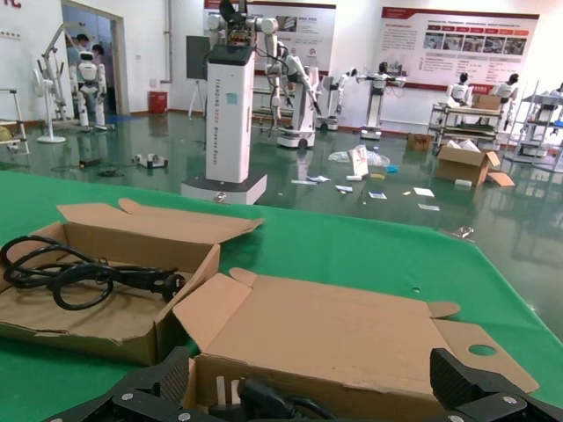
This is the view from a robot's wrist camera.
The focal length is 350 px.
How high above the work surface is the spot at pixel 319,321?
2.7 cm

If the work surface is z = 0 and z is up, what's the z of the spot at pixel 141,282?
2.0 cm

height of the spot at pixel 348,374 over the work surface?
4.6 cm

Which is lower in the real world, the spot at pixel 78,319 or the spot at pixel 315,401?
the spot at pixel 78,319

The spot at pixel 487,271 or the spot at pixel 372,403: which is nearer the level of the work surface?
the spot at pixel 487,271

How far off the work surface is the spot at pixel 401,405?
4.0 cm

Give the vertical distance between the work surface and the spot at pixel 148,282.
2.0 cm

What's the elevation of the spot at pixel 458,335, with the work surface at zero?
1.9 cm

